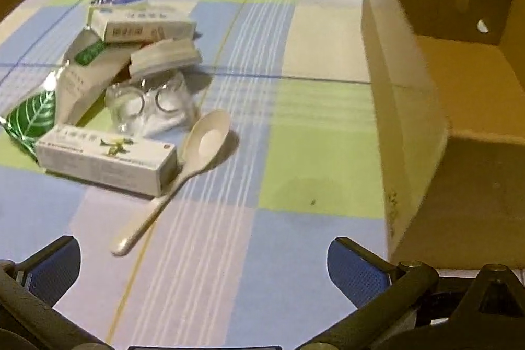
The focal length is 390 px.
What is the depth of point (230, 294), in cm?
24.9
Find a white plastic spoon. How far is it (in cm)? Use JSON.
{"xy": [188, 168], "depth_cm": 33.0}
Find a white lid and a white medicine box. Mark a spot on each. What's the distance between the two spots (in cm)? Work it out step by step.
White lid: pixel (163, 56), depth ~ 37.4 cm
White medicine box: pixel (106, 159), depth ~ 30.6 cm
Offset in the image plane ~ 10.5 cm
Depth offset = 37.4 - 30.6 = 6.8 cm
Distance = sqrt(offset in the image plane**2 + depth offset**2) = sqrt(10.5**2 + 6.8**2) = 12.5 cm
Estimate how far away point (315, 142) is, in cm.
33.8
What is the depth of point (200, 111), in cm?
38.6
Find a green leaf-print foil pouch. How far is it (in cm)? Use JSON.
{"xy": [32, 114], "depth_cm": 36.6}
